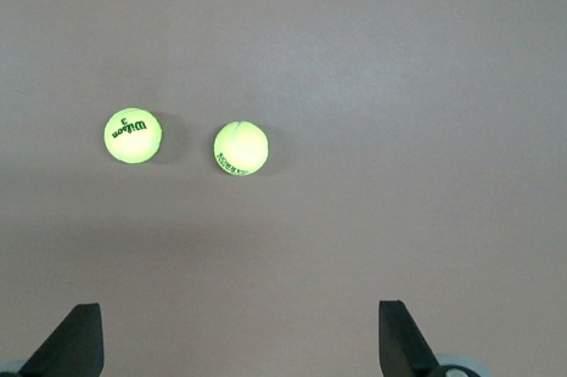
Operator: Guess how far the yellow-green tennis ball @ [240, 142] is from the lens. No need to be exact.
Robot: 56 cm
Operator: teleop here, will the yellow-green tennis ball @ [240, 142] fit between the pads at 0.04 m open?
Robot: No
